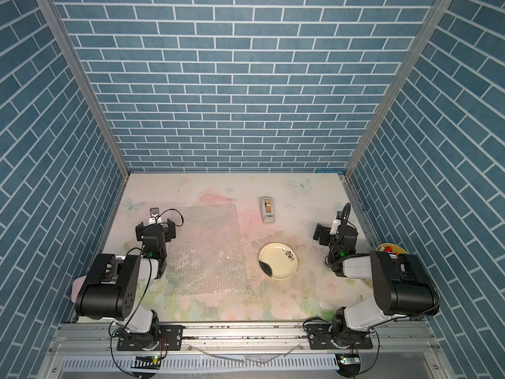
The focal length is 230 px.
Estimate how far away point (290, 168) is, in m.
1.270
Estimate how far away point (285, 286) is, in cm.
86.3
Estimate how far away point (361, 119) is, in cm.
103.7
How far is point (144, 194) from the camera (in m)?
1.143
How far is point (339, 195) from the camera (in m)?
1.152
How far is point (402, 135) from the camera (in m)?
0.891
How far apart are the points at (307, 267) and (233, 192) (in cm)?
48.3
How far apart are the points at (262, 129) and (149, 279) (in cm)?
81.6
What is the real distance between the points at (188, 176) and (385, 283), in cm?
96.0
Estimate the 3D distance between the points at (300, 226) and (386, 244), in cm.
32.6
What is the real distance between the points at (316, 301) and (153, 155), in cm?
97.6
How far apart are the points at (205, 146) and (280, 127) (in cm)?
36.6
